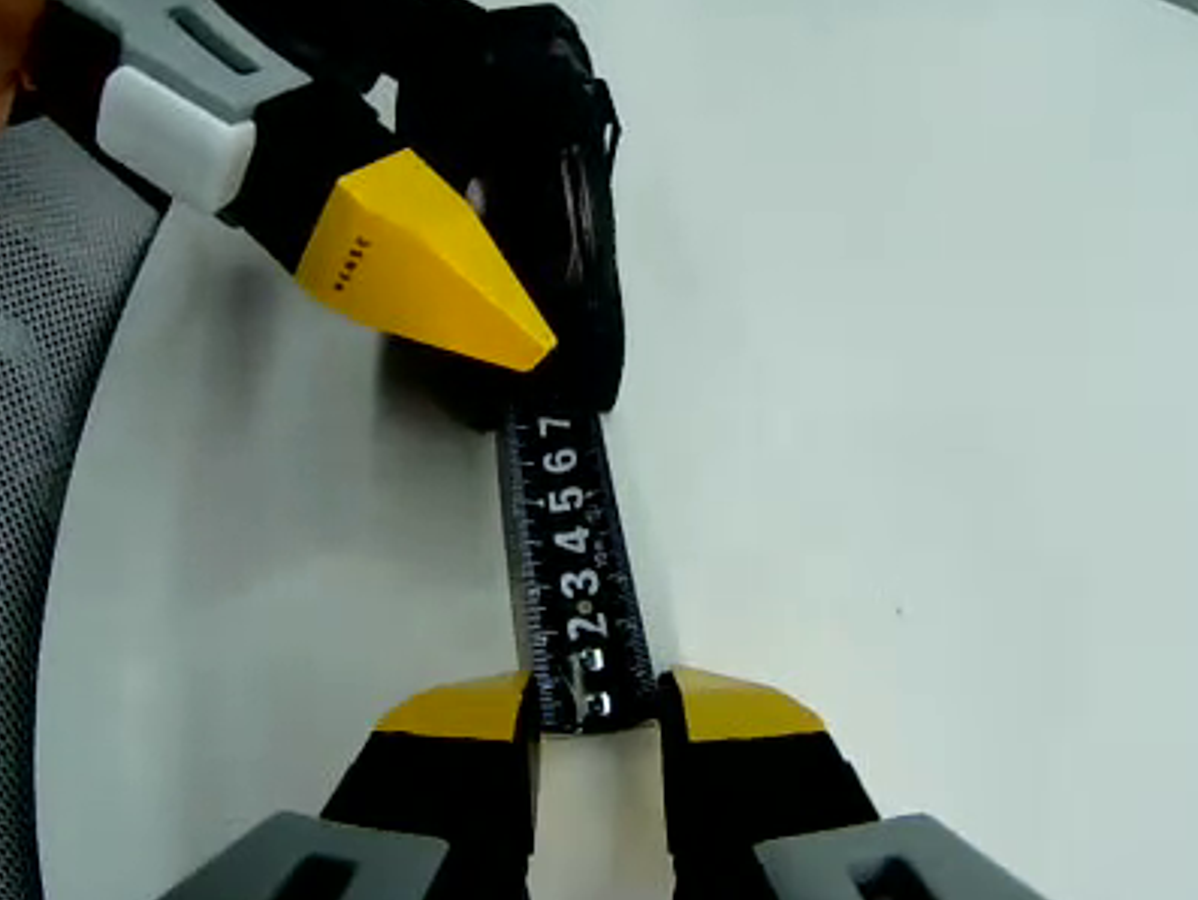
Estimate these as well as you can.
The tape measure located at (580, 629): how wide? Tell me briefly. Measured across, the tape measure located at (580, 629) comes to 24 millimeters.
